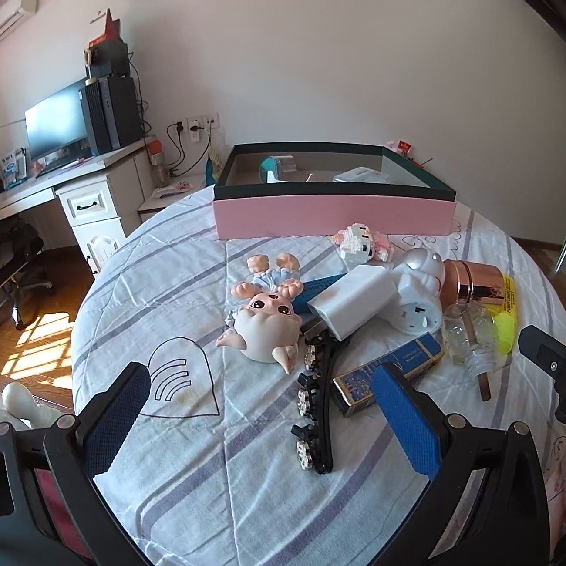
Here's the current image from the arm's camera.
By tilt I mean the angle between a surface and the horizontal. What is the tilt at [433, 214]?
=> 89°
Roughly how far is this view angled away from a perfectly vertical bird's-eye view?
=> 51°
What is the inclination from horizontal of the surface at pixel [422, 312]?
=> 83°
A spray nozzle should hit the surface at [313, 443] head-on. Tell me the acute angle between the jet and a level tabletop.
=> 71°
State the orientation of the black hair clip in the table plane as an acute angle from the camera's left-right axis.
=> 78°
